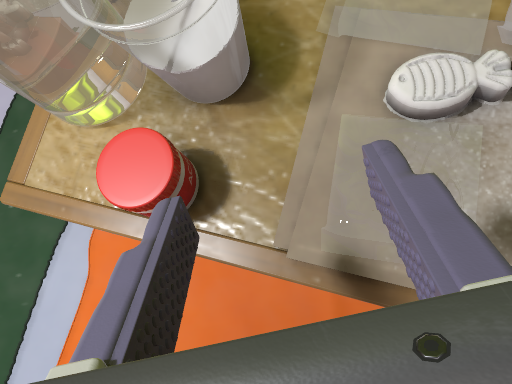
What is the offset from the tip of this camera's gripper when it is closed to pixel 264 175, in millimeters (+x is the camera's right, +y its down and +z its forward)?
(-2, -11, 114)

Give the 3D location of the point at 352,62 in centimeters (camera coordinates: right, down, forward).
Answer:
(6.1, -8.2, 26.7)

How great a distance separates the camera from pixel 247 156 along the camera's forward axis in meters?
0.272

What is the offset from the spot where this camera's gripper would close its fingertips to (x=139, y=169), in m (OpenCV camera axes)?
(-0.072, -0.013, 0.082)

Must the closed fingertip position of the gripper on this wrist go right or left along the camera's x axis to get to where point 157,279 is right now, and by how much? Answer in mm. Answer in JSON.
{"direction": "left", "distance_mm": 34}

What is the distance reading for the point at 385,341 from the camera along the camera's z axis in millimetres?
58

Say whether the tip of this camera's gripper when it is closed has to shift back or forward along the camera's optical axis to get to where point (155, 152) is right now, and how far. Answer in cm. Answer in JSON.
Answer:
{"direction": "forward", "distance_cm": 8.3}

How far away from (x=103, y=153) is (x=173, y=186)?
4.6cm

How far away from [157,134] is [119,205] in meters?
0.045

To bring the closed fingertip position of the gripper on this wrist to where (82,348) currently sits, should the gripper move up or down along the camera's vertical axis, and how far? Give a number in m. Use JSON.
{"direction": "down", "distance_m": 0.035}

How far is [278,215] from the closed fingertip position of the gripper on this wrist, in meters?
0.107

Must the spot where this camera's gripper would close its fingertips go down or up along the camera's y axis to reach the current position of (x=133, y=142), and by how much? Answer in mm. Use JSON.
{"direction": "up", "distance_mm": 29}

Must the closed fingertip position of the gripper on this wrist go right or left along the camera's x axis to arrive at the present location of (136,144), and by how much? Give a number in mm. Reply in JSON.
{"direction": "left", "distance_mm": 75}

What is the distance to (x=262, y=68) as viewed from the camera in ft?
0.933

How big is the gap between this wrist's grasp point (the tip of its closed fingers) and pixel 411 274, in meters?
0.061

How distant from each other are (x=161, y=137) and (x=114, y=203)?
0.045 meters

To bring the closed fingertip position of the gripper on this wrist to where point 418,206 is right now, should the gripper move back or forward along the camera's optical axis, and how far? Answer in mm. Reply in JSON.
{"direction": "back", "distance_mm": 50}

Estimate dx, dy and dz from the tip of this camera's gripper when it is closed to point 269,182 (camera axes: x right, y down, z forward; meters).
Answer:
(0.001, -0.007, 0.112)

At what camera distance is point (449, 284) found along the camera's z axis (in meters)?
0.080

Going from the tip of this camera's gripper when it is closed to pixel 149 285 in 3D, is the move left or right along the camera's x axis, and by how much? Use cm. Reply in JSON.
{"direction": "left", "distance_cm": 3.5}
